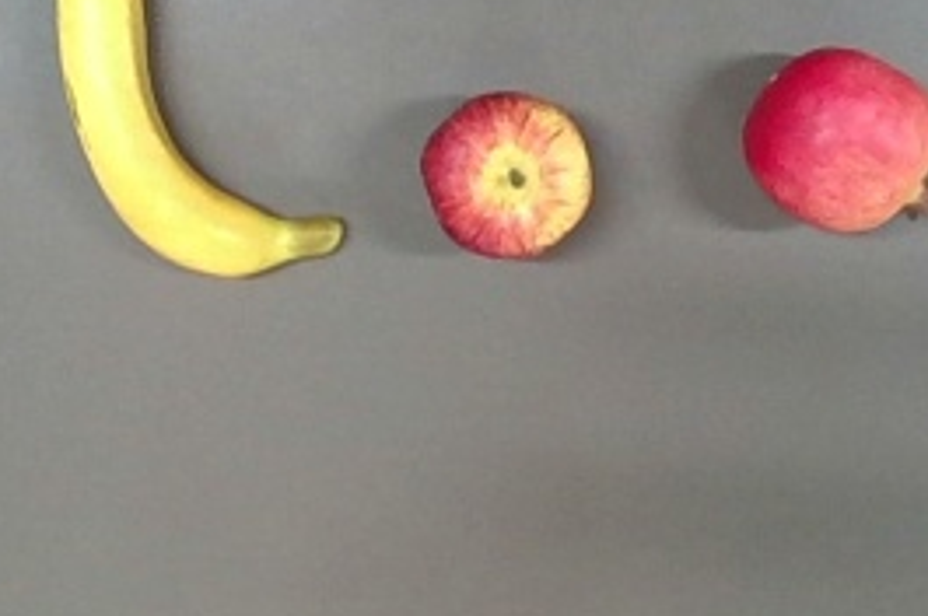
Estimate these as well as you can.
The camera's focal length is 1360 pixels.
Input: If the apple at pixel (x=506, y=159) and the banana at pixel (x=204, y=229) were both pushed rightward across the camera's view, which of the banana at pixel (x=204, y=229) or the apple at pixel (x=506, y=159) would be in the lead?
1) the banana 2) the apple
Output: 2
Input: If things can only be pushed leftward in the camera's view, which of the banana at pixel (x=204, y=229) or the apple at pixel (x=506, y=159) should be pushed to widen the gap between them?
1) the banana 2) the apple
Output: 1
